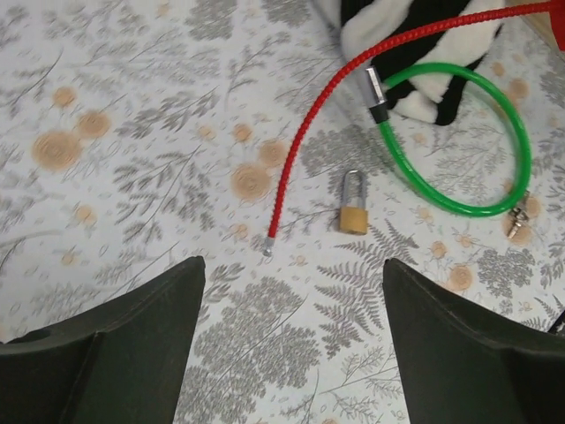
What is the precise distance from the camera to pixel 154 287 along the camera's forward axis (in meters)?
0.110

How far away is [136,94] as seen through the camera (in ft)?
1.282

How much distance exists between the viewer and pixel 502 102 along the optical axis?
18.67 inches

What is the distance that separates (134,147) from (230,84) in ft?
0.405

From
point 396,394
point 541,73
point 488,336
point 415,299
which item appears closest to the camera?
point 488,336

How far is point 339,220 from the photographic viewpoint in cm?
40.1

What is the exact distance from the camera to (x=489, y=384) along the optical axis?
6.4 centimetres

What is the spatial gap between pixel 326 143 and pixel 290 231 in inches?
4.34

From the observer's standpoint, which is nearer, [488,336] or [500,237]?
[488,336]

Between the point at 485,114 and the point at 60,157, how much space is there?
49.5 centimetres

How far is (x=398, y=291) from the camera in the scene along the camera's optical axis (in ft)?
0.406

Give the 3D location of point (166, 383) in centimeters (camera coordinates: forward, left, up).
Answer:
(10.9, 3.3, -4.9)

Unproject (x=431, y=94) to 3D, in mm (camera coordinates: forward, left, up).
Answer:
(441, -176, 138)

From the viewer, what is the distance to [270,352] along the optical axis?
0.352m

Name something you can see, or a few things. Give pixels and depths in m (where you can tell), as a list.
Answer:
- red cable (292, 150)
- brass padlock (354, 212): 0.394 m

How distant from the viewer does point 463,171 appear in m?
0.453

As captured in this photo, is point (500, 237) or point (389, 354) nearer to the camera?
point (389, 354)

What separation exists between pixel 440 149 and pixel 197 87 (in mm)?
293
